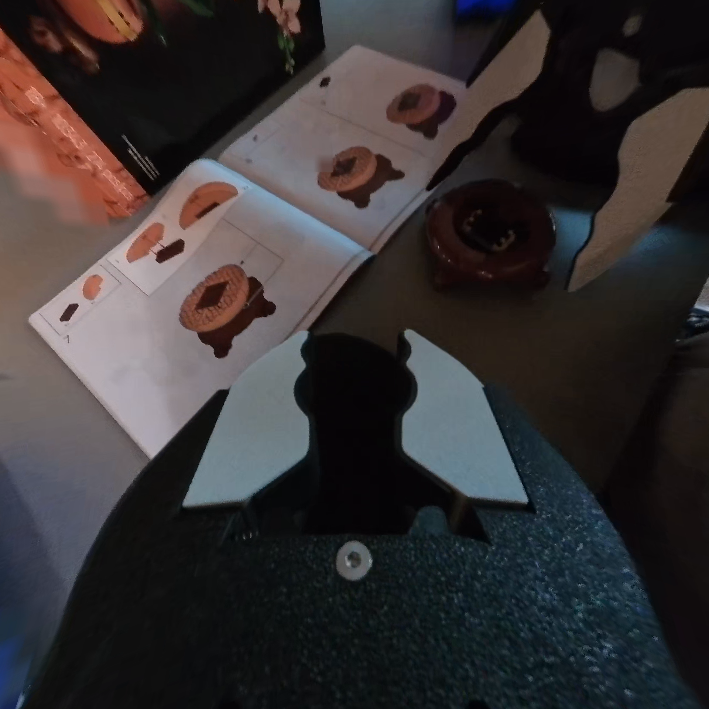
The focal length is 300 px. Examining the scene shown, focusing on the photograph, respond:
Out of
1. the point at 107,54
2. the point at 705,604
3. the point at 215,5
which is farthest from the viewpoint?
the point at 215,5

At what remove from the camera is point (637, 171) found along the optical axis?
137mm

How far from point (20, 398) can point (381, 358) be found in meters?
0.243

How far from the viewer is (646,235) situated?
0.657 ft

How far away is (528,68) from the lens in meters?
0.151

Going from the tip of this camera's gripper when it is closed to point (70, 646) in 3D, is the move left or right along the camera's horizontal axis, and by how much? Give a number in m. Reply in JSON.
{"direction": "left", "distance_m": 0.043}

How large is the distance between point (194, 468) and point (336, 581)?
0.042 metres

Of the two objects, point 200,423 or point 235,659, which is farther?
point 200,423

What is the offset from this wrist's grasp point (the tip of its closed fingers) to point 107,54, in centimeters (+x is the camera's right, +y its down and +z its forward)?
(-15.7, -18.2, 4.5)

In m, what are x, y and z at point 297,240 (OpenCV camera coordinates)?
(-0.042, -0.084, 0.219)

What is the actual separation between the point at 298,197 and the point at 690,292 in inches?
10.78

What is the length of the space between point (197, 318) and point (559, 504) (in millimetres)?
219

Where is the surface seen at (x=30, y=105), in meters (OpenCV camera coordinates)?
(-0.192, -0.147, 0.176)

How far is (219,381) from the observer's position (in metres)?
0.191

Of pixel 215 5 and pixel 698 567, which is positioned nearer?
pixel 698 567

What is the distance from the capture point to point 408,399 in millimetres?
100

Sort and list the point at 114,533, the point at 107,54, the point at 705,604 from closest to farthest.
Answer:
the point at 114,533, the point at 705,604, the point at 107,54

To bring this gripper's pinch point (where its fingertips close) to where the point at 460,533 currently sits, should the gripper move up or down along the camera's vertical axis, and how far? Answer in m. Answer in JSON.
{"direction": "down", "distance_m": 0.049}

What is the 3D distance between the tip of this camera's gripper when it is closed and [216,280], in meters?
0.133

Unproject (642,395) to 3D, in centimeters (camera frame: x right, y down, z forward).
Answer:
(16.1, 2.3, 16.6)

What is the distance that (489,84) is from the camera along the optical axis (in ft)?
0.537

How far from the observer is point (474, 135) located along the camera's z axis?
17.8cm

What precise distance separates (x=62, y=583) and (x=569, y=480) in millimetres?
244

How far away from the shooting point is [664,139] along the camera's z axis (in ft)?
0.423

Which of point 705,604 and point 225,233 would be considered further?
point 225,233

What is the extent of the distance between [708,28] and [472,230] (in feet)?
0.350

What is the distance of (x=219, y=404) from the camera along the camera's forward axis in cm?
8.8
